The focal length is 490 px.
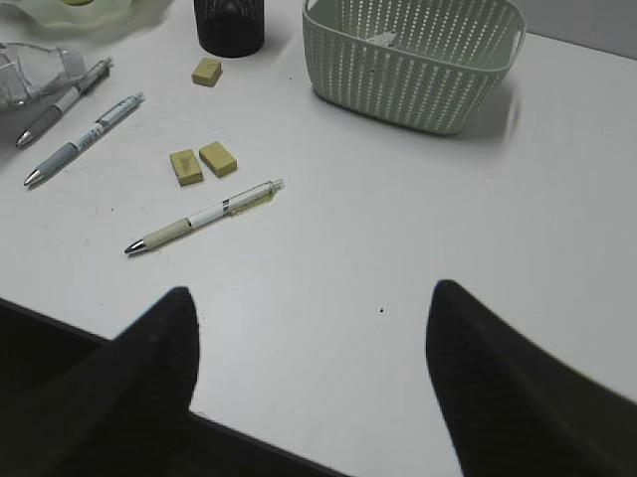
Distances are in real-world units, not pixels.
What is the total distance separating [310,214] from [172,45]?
0.29 meters

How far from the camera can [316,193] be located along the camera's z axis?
44.7 centimetres

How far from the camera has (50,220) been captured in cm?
40.7

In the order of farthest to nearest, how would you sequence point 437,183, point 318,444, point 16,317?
1. point 437,183
2. point 16,317
3. point 318,444

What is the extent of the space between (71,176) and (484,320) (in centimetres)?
42.9

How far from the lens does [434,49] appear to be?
1.887ft

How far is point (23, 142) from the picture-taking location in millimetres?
453

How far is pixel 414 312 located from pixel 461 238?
0.291 feet

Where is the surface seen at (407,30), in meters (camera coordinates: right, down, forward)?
(0.101, -0.221, 0.573)

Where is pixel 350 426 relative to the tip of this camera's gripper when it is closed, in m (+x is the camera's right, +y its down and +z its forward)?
(0.021, 0.111, 0.203)

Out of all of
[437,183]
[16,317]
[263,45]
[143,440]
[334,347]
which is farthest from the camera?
[263,45]

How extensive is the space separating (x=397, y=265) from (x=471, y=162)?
15.3cm

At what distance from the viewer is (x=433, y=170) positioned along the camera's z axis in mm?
477

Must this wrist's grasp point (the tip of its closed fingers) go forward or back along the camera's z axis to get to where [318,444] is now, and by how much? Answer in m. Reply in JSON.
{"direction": "forward", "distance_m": 0.195}

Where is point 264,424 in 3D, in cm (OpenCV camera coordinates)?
(-3.7, 13.4, 32.1)

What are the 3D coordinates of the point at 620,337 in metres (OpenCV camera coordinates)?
(0.231, 0.091, 0.379)

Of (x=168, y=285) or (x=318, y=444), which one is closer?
(x=318, y=444)

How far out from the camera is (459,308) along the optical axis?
102 mm

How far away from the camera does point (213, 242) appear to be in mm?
405

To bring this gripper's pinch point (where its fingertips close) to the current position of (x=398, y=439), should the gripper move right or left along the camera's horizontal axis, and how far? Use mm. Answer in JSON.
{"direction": "right", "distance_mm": 52}

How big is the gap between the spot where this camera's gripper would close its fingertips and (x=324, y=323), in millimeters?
252

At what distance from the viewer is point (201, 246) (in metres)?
0.40

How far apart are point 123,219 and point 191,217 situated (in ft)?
0.19

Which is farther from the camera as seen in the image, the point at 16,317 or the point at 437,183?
the point at 437,183

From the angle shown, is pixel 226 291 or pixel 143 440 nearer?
pixel 143 440

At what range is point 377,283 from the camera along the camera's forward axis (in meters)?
0.39

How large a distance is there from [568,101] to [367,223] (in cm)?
30.7
